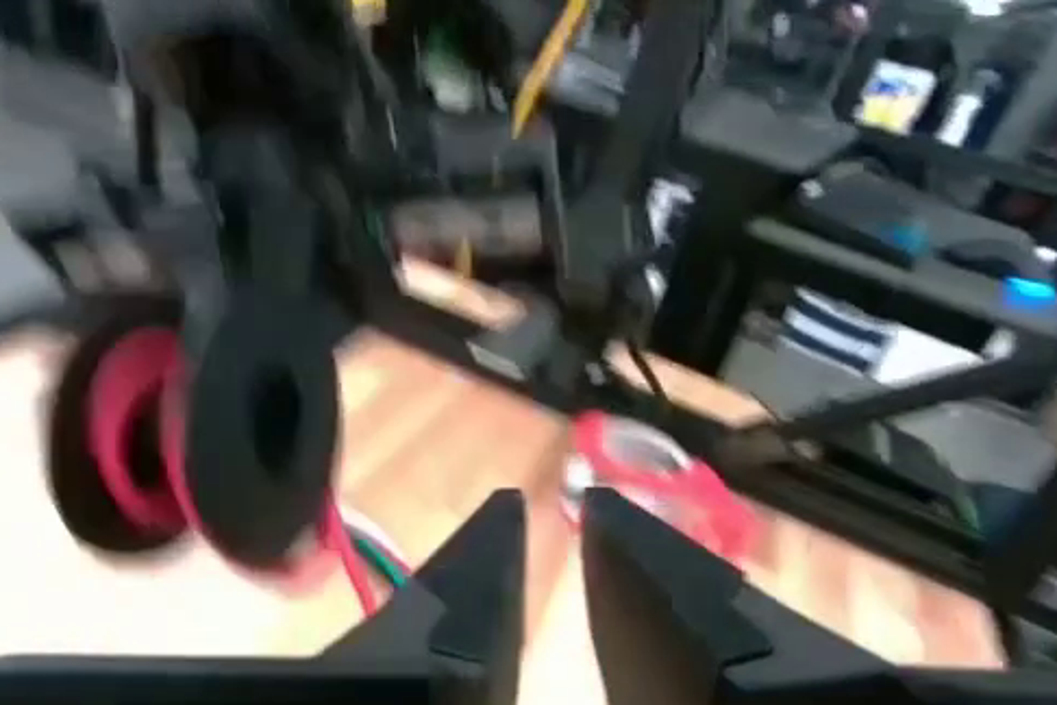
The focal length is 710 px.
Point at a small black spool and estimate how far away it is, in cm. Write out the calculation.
Pixel: (262, 381)
Endpoints: (254, 566), (270, 288)
Size in the image = √((270 − 254)² + (566 − 288)²) = 278 px
Physical size ≈ 6.2 cm
Depth = focal length × physical size / size in the image = 710 × 6.2 / 278 = 15.8 cm
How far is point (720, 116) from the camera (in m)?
0.970
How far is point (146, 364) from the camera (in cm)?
14.3
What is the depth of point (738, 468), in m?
0.576
